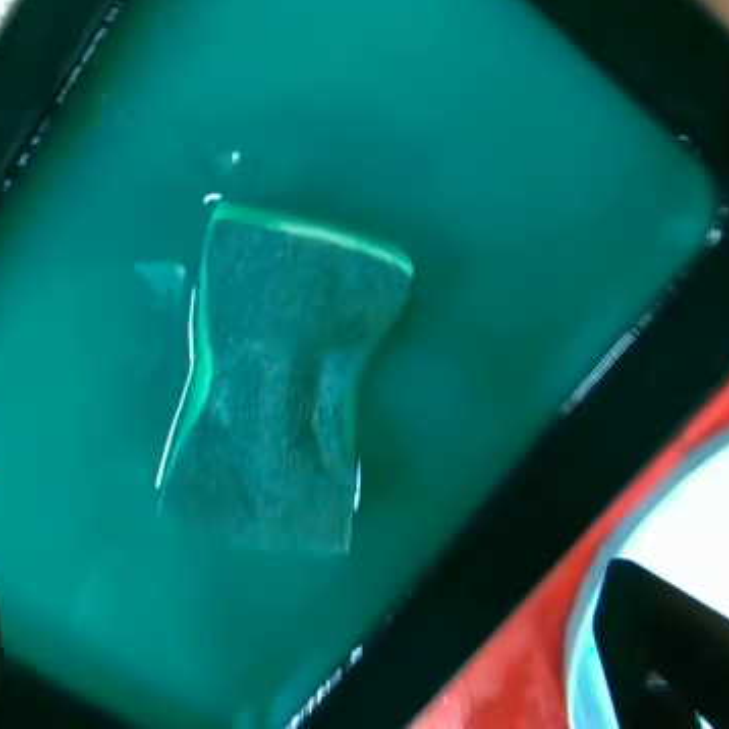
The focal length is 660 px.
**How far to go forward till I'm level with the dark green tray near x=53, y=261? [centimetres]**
approximately 11.0 cm

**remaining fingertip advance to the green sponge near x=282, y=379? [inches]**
approximately 3.4 in

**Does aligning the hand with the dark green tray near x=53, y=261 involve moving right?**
no

